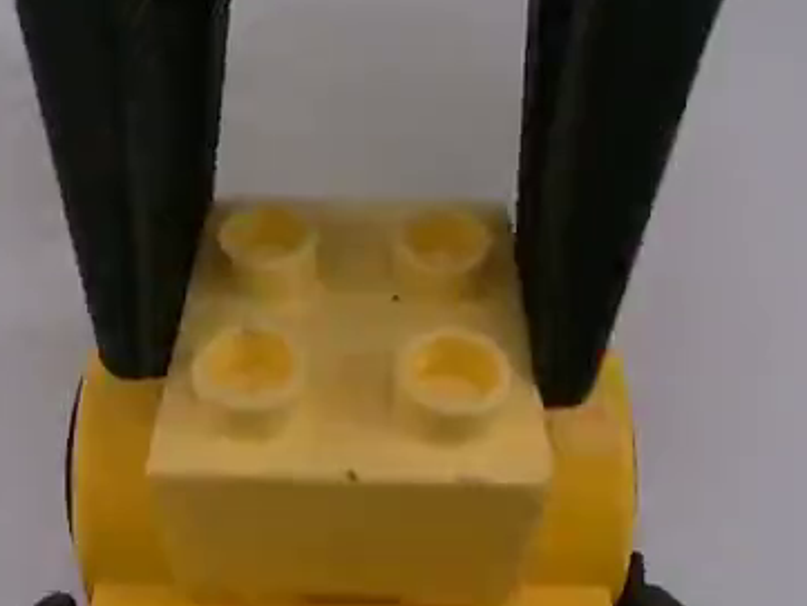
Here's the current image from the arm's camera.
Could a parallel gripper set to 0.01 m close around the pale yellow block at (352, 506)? No.
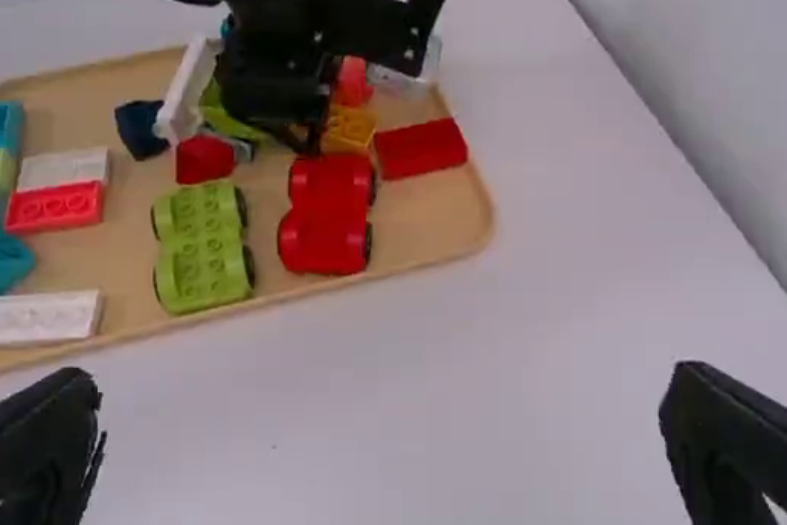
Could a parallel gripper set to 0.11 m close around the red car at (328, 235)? Yes.
